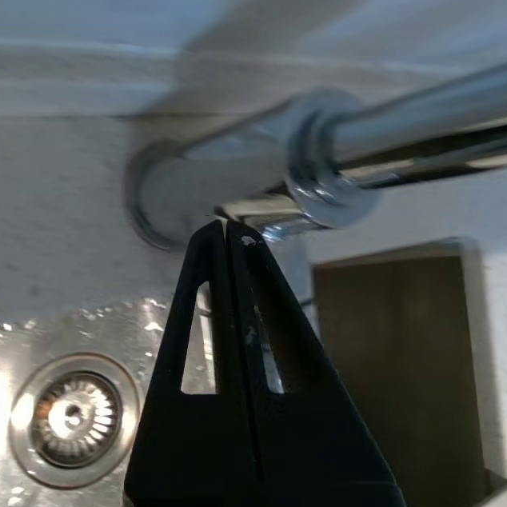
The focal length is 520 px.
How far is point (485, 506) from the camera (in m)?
0.37
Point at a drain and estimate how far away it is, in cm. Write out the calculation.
Pixel: (74, 406)
Opposite edges: (56, 487), (89, 354)
Size in pixels = √((89 - 56)² + (487 - 354)²) = 137 px
Physical size ≈ 11.9 cm
Distance = focal length · physical size / size in pixels = 520 · 11.9 / 137 = 45.2 cm
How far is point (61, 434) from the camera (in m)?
0.46
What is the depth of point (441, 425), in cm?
40.4
